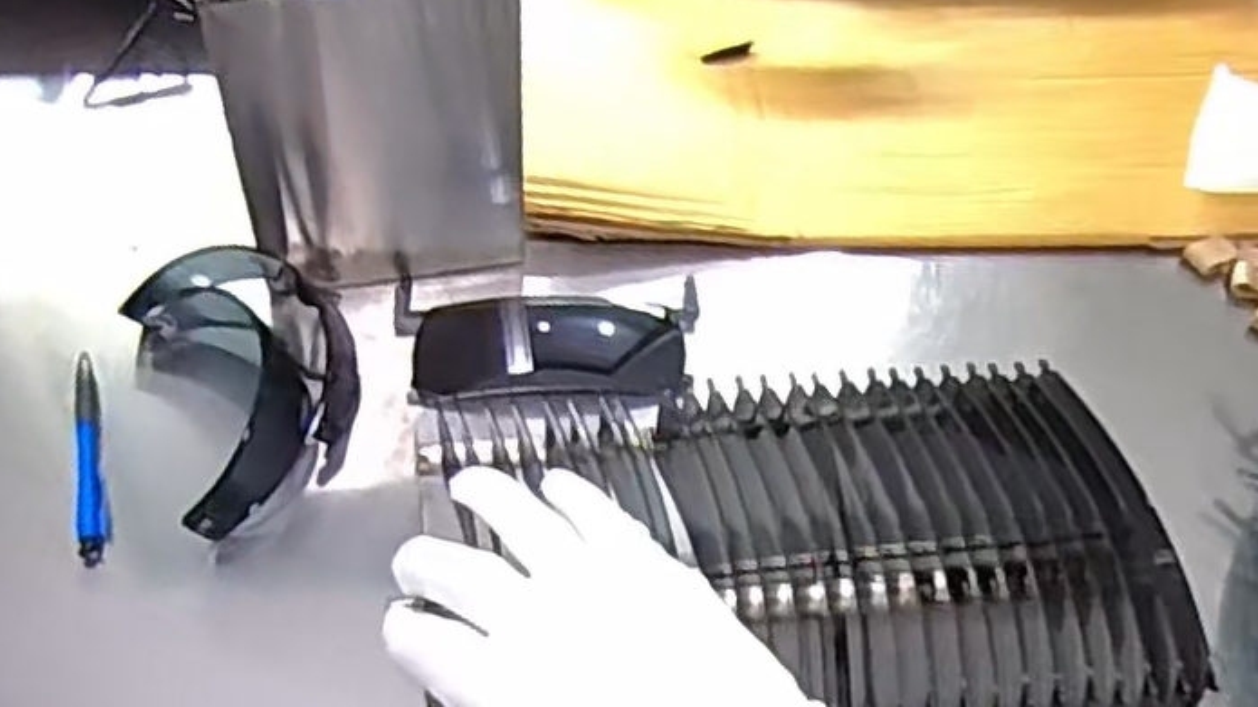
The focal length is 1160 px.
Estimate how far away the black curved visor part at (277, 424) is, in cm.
61.7
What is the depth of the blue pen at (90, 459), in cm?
59.8
